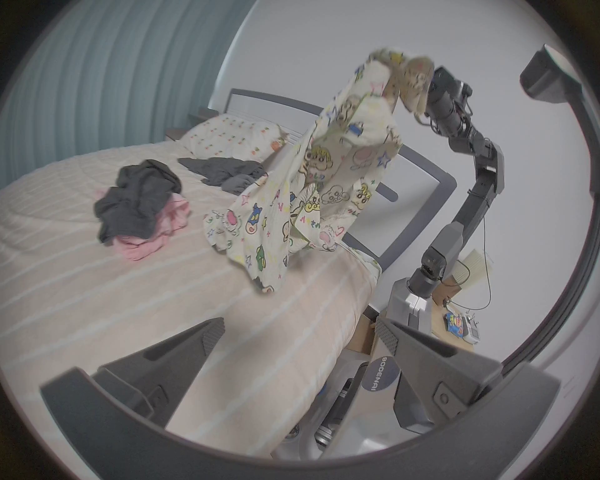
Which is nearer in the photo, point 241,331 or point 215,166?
point 241,331

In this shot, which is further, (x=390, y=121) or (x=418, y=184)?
(x=418, y=184)

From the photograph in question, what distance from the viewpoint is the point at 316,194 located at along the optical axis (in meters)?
0.266

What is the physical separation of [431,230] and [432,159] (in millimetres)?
263

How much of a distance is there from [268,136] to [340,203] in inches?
25.53

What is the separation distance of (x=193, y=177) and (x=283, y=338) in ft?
2.302

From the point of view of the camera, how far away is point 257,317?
0.311m

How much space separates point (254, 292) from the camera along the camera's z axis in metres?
0.354

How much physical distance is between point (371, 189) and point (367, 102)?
14.6 centimetres

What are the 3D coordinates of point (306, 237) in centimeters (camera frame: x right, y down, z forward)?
(1.2, -0.4, 28.1)

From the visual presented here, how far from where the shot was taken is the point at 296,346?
296mm

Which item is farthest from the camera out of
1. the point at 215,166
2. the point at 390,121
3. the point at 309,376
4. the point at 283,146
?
the point at 283,146

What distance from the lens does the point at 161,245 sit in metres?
0.319

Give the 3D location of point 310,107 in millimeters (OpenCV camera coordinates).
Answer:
(52, -636, 642)

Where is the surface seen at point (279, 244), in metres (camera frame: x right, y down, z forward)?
(-0.030, 0.007, 0.246)

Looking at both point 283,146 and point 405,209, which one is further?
point 283,146

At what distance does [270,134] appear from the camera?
710 mm

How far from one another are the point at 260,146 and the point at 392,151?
681mm

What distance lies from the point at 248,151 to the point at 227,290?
2.123 ft

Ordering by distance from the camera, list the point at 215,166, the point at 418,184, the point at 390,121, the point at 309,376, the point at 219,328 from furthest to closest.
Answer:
1. the point at 215,166
2. the point at 418,184
3. the point at 309,376
4. the point at 390,121
5. the point at 219,328

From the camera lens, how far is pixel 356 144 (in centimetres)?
19.0

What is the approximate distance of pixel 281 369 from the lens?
250 millimetres

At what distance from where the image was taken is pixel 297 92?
0.664 m
